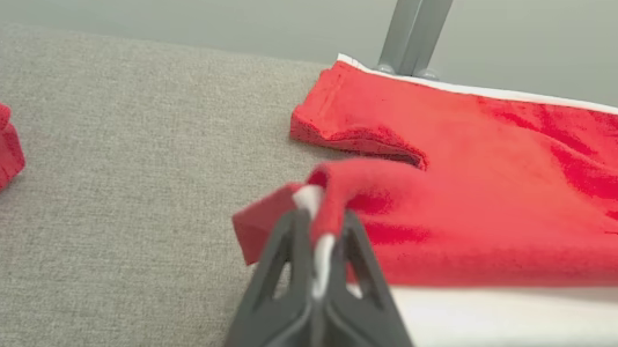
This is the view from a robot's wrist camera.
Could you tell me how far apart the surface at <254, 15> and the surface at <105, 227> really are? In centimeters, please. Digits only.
51.7

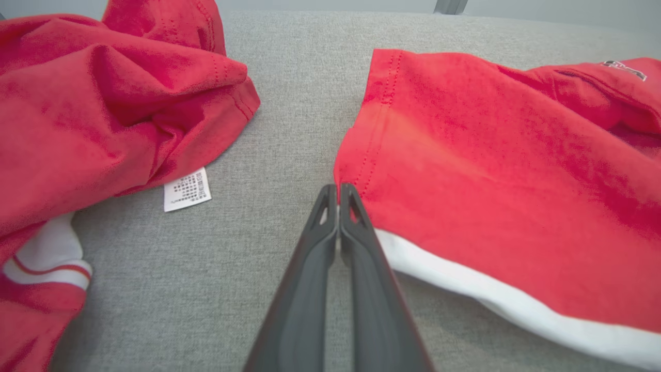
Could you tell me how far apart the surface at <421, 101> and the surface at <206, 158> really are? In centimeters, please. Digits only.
14.2

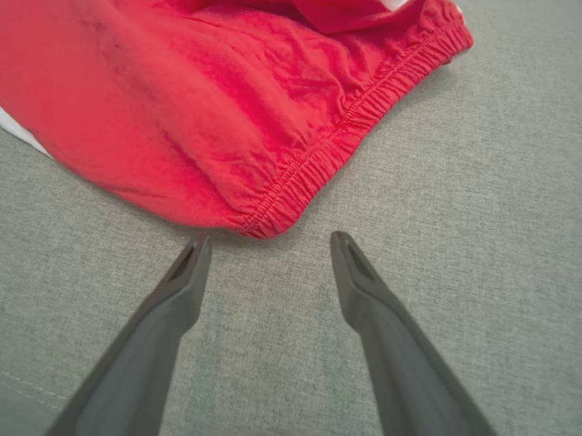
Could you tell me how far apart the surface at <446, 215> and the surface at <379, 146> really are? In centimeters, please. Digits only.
5.0

